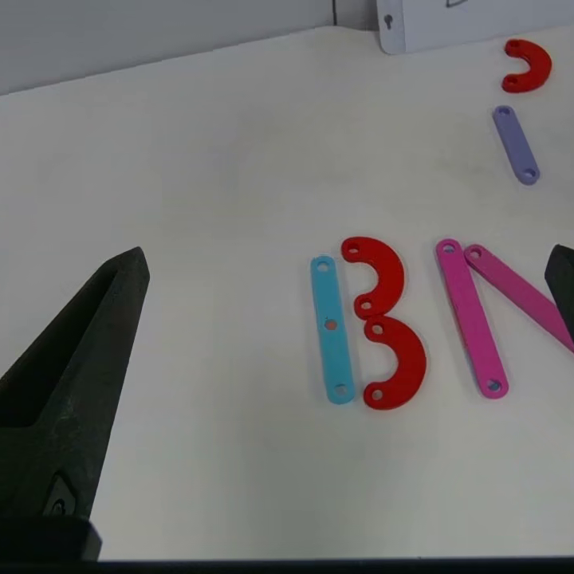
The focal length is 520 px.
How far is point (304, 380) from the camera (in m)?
0.378
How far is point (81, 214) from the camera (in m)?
0.474
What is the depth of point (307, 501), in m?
0.341
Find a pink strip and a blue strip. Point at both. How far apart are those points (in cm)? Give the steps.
Pink strip: at (476, 333), depth ≈ 37.2 cm
Blue strip: at (337, 377), depth ≈ 36.5 cm
Gap in the image plane ≈ 10.5 cm
Depth gap = 37.2 - 36.5 = 0.7 cm
Straight-line distance = √(gap in the image plane² + depth gap²) = √(10.5² + 0.7²) = 10.5 cm
